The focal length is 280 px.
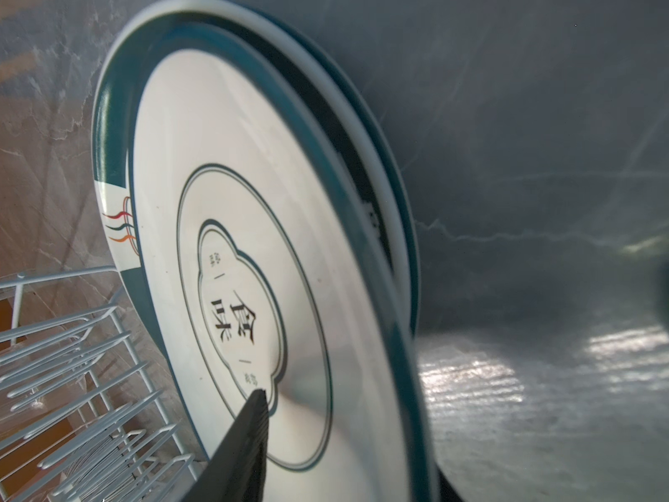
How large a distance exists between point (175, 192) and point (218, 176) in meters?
0.040

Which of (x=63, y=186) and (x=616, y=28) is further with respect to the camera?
(x=63, y=186)

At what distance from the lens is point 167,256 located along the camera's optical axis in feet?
0.478

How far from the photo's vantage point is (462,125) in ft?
0.272

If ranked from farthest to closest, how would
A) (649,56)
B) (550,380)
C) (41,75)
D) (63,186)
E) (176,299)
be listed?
(63,186)
(41,75)
(176,299)
(550,380)
(649,56)

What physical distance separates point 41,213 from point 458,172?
0.460 meters

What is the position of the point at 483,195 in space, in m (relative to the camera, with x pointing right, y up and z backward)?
(0.045, 0.016, -0.085)

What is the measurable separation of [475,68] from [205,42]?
0.075 m

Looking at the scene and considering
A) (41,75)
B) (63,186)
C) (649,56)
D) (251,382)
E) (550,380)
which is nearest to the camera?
(649,56)

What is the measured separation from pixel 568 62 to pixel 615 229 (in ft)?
0.132

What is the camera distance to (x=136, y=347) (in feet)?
0.917

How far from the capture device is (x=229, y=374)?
13.1 cm

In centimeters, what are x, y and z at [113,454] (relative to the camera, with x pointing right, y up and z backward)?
(-24.7, -21.3, -31.3)

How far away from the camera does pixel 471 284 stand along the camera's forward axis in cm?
9.5

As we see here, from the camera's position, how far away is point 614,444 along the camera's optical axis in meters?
0.087

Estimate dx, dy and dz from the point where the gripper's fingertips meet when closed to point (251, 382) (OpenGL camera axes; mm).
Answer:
(-31, -4, -23)

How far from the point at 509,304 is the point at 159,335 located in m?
0.181

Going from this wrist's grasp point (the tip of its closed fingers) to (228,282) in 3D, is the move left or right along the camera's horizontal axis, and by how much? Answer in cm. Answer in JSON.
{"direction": "left", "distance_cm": 3.9}

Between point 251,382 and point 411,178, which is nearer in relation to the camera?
point 411,178

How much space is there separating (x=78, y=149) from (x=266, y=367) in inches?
9.93

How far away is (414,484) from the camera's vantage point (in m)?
0.063

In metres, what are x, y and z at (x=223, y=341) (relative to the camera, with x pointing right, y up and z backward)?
(-0.051, -0.039, -0.128)

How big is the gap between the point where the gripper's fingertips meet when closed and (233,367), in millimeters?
53

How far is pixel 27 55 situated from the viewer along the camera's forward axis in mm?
227

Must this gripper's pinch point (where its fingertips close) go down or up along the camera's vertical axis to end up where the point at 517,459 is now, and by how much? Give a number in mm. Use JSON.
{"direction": "down", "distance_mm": 21}

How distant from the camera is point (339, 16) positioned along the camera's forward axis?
0.300 feet

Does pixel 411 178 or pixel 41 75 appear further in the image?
pixel 41 75
